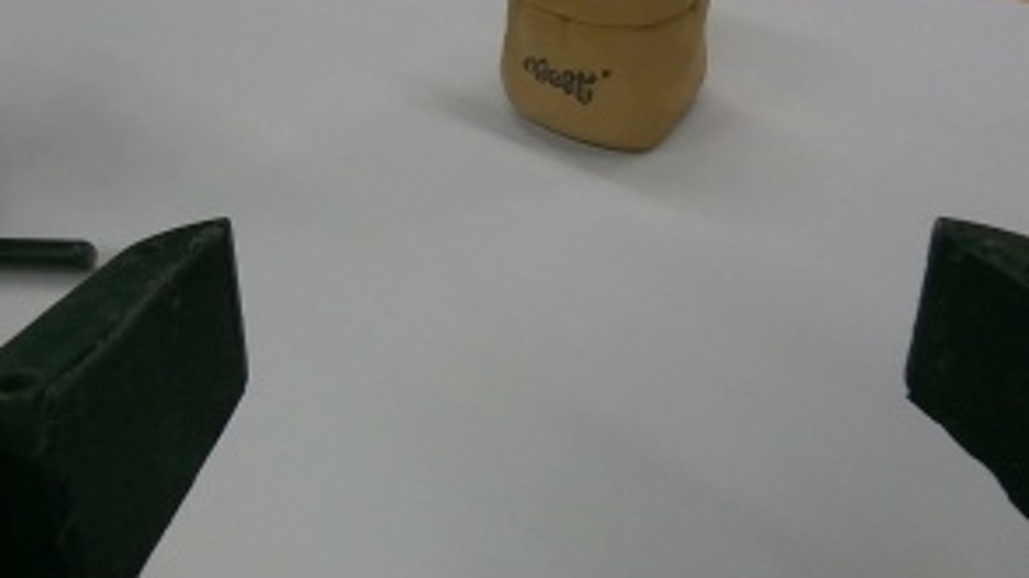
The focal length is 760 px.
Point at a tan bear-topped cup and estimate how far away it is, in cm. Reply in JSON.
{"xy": [603, 43], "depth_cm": 27.2}
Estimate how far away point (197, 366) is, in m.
0.082
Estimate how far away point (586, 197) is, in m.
0.289
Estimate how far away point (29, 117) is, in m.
0.368
